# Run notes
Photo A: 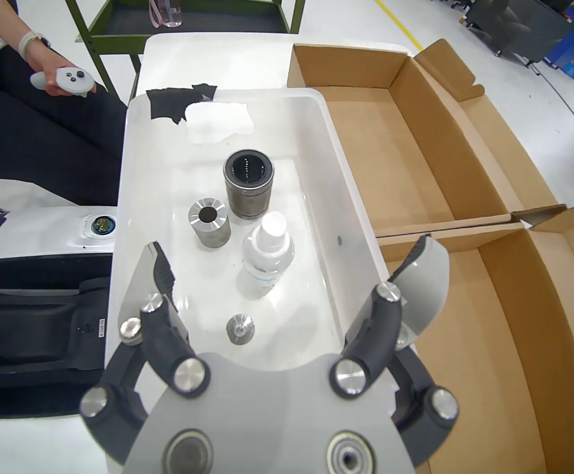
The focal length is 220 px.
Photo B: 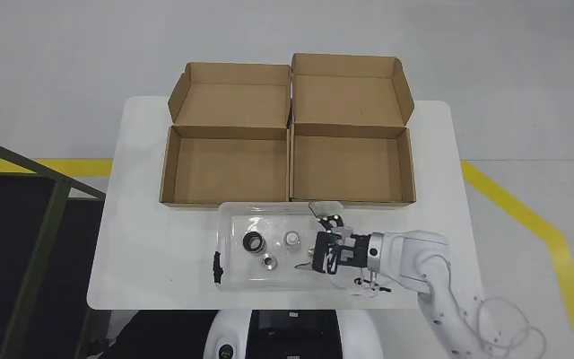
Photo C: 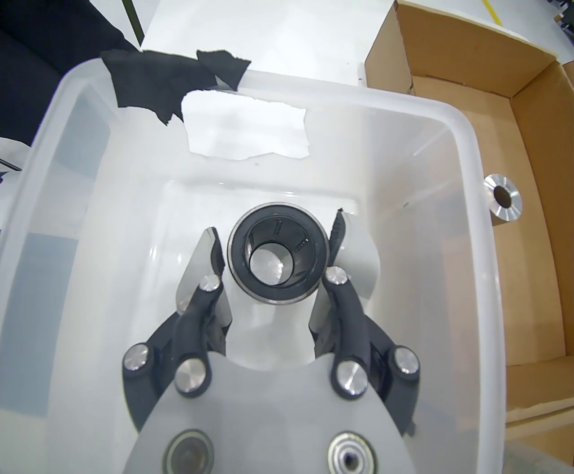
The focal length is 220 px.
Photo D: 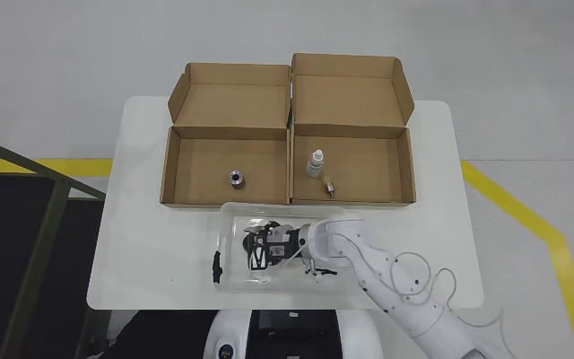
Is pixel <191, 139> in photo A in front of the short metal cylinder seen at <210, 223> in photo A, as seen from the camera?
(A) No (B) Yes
(A)
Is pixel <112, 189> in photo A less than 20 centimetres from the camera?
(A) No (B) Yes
(A)
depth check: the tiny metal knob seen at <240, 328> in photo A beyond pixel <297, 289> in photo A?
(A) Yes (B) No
(B)
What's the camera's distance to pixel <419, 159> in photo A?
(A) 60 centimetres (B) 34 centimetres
(B)
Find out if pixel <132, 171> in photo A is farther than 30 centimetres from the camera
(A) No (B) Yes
(A)
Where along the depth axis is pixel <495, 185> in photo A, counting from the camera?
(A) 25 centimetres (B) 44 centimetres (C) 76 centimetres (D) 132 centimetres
(A)
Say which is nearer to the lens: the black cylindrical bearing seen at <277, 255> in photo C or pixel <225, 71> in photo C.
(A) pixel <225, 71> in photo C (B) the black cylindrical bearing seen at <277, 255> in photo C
(A)
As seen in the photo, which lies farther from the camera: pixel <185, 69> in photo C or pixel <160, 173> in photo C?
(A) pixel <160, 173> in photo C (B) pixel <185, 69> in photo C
(A)
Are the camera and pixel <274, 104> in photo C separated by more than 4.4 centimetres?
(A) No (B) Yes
(B)
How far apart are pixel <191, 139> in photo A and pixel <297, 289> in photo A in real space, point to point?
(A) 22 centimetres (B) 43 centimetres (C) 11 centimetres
(A)
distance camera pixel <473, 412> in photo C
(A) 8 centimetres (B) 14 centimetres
(A)
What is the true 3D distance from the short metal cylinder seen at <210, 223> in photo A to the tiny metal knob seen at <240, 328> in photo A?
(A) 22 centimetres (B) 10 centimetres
(B)
